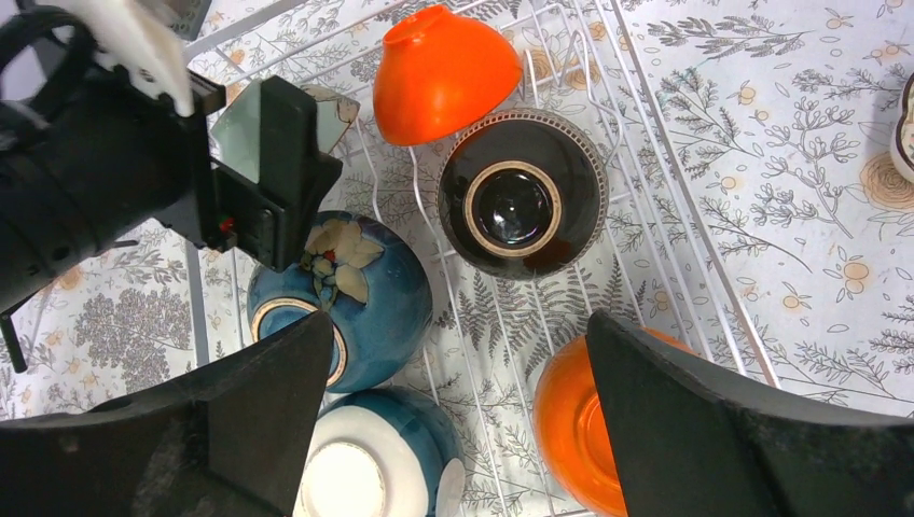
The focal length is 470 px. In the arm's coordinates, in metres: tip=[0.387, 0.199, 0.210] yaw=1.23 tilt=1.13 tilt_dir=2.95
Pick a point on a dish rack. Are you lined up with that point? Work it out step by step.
Dish rack: pixel (633, 268)
Where the gripper would land, going straight down: (545, 350)
Offset right in the image ≈ 0.066 m
Offset up in the image ≈ 0.057 m
Image right, in the arm's axes = (cos(yaw), sin(yaw)) = (cos(1.23), sin(1.23)) = (0.334, 0.942)
Image up, in the arm's axes = (-sin(yaw), cos(yaw)) = (-0.942, 0.334)
Move = offset right · image right + offset up · image up = 0.066 · (0.334, 0.942) + 0.057 · (-0.942, 0.334) = (-0.032, 0.081) m
Goal = tip + move = (0.387, 0.199) + (-0.032, 0.081) = (0.355, 0.280) m
Length of the move = √((-0.032)² + 0.081²) = 0.087 m
Lined up (within 0.02 m)? 0.087 ≥ 0.02, so no
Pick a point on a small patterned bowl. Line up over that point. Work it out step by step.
Small patterned bowl: pixel (357, 279)
Where the gripper would land, going straight down: (545, 350)
Offset right in the image ≈ -0.088 m
Offset up in the image ≈ 0.037 m
Image right, in the arm's axes = (cos(yaw), sin(yaw)) = (cos(1.23), sin(1.23)) = (0.334, 0.942)
Image up, in the arm's axes = (-sin(yaw), cos(yaw)) = (-0.942, 0.334)
Move = offset right · image right + offset up · image up = -0.088 · (0.334, 0.942) + 0.037 · (-0.942, 0.334) = (-0.064, -0.071) m
Goal = tip + move = (0.387, 0.199) + (-0.064, -0.071) = (0.323, 0.128) m
Length of the move = √((-0.064)² + (-0.071)²) = 0.096 m
Already lined up (within 0.02 m)? 0.096 ≥ 0.02, so no
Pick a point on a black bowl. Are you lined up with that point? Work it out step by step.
Black bowl: pixel (522, 187)
Where the gripper would land, going straight down: (545, 350)
Offset right in the image ≈ 0.006 m (measured in the arm's xy plane; from this camera angle, the point appears left of the landing spot)
Offset up in the image ≈ 0.082 m
Image right, in the arm's axes = (cos(yaw), sin(yaw)) = (cos(1.23), sin(1.23)) = (0.334, 0.942)
Image up, in the arm's axes = (-sin(yaw), cos(yaw)) = (-0.942, 0.334)
Move = offset right · image right + offset up · image up = 0.006 · (0.334, 0.942) + 0.082 · (-0.942, 0.334) = (-0.075, 0.033) m
Goal = tip + move = (0.387, 0.199) + (-0.075, 0.033) = (0.312, 0.232) m
Length of the move = √((-0.075)² + 0.033²) = 0.082 m
Lined up (within 0.02 m)? 0.082 ≥ 0.02, so no
